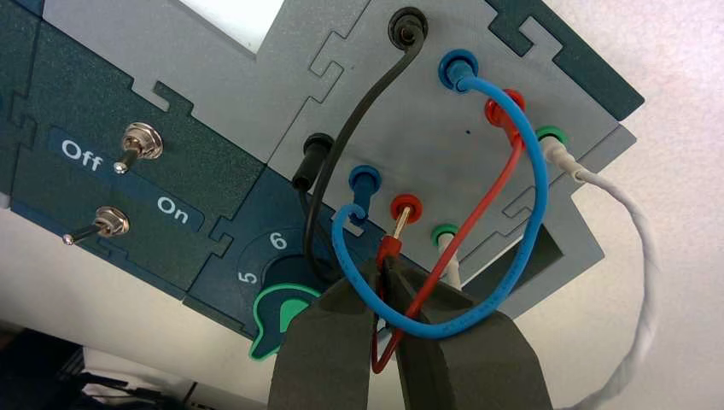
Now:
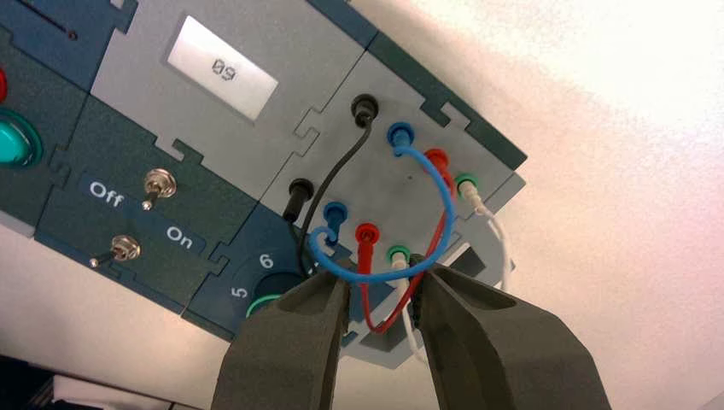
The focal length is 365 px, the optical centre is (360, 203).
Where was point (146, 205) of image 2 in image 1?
[119, 167]
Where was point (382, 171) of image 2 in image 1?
[429, 123]
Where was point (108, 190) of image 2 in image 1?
[84, 151]
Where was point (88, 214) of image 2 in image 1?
[64, 180]
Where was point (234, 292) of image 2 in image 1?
[241, 277]
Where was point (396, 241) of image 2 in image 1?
[444, 218]
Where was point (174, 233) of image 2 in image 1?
[166, 205]
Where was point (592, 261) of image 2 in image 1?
[685, 248]
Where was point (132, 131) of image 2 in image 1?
[102, 71]
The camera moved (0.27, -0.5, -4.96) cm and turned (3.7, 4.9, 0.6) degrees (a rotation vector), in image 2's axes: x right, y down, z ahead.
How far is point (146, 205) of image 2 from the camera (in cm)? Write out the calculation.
Same point in image 1: (119, 167)
Lens distortion: small
Corrected for the turn = (119, 167) rotated by (-3.7, -4.9, -0.6) degrees = (72, 192)
Disparity in x = 72 − 146 = -74 px
Pixels from centre = 72 − 360 = -288 px
Depth = (focal length × move right − pixels from centre × move ahead) / disparity = (365 × 0.27 − (-288) × (-4.96)) / (-74) = (98.55 − 1428.48) / (-74) = -1329.93 / (-74) = 18.0 cm
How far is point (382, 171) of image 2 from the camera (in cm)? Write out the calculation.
Same point in image 1: (429, 123)
Lens distortion: small
Corrected for the turn = (429, 123) rotated by (-3.7, -4.9, -0.6) degrees = (396, 148)
Disparity in y = 148 − 171 = -23 px
Pixels from centre = 148 − 203 = -55 px
Depth = (focal length × move down − pixels from centre × move ahead) / disparity = (365 × (-0.5) − (-55) × (-4.96)) / (-23) = (-182.5 − 272.8) / (-23) = -455.3 / (-23) = 19.8 cm
